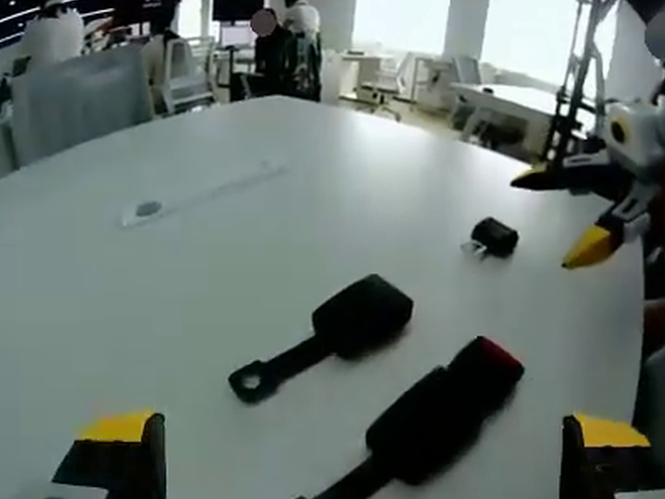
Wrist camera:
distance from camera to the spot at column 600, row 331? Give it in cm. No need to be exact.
28 cm
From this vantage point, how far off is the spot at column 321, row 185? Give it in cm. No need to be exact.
53 cm
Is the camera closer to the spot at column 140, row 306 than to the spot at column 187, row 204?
yes
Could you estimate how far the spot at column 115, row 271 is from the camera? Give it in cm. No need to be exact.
35 cm
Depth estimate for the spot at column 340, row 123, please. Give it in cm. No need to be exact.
85 cm
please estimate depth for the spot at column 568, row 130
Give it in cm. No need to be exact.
82 cm
